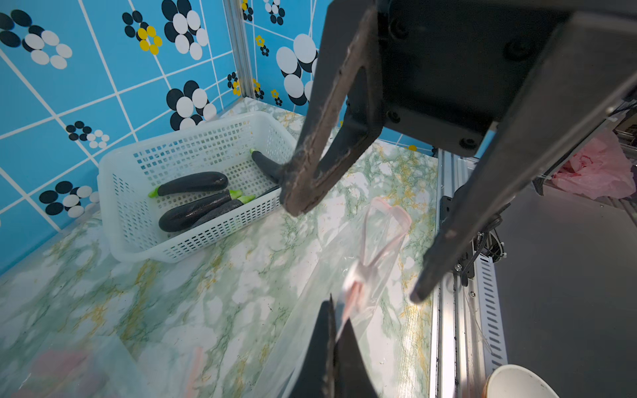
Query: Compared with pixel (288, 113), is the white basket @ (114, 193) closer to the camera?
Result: yes
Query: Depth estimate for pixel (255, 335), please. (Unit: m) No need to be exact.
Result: Pixel (255, 335) sits about 0.37m away.
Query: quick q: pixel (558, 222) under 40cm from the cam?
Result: no
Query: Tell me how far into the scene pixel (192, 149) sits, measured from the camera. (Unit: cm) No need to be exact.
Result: Looks like 53cm.
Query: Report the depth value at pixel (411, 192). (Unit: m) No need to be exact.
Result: 0.61m or so.
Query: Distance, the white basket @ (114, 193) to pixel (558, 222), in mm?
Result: About 1013mm.
